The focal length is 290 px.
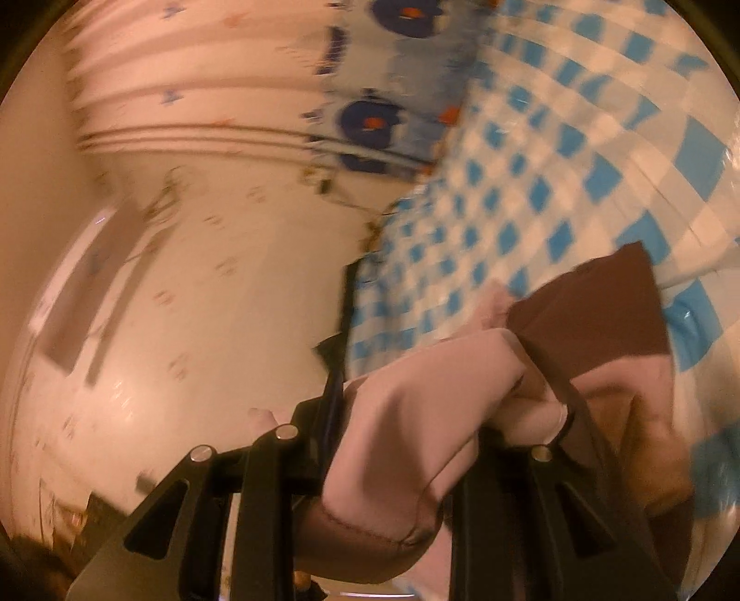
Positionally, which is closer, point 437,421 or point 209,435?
point 437,421

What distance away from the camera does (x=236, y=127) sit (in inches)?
34.07

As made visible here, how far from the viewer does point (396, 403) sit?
0.254ft

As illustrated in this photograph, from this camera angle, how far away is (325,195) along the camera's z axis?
4.102ft

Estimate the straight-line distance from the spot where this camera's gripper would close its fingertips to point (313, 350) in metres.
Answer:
1.010

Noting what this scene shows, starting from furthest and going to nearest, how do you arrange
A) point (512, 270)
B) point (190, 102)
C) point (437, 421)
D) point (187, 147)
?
point (187, 147) > point (190, 102) > point (512, 270) > point (437, 421)

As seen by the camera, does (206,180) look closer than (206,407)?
No

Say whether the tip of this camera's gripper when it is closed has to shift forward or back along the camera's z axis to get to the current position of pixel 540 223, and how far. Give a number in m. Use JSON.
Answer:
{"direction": "forward", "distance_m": 0.239}

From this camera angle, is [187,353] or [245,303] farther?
[245,303]

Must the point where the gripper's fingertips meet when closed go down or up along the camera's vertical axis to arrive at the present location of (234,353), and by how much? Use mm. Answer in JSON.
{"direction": "down", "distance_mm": 137}

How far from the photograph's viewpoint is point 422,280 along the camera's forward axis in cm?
80.2

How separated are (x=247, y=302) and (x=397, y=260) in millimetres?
679

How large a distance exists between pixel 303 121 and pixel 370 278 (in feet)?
2.079

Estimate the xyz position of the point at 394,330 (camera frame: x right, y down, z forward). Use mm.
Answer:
(71, 60, 853)

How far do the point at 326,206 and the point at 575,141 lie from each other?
1173mm

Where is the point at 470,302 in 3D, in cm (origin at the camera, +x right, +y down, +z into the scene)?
(21.1, -1.6, 57.9)

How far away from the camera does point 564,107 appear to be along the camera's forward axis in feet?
0.916

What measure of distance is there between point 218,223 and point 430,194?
3.683ft

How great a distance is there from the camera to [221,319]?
109.5 cm

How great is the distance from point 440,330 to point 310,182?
3.118ft

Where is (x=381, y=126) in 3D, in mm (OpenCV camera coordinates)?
(39, -634, 842)

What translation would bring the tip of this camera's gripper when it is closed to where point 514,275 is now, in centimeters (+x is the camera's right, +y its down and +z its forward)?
(24.1, -9.5, 30.4)

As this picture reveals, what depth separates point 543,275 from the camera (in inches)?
13.74

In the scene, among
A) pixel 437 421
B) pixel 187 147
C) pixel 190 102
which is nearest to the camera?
pixel 437 421

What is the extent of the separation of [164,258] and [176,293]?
25.0cm

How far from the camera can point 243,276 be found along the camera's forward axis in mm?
1216

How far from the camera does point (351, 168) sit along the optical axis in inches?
40.82
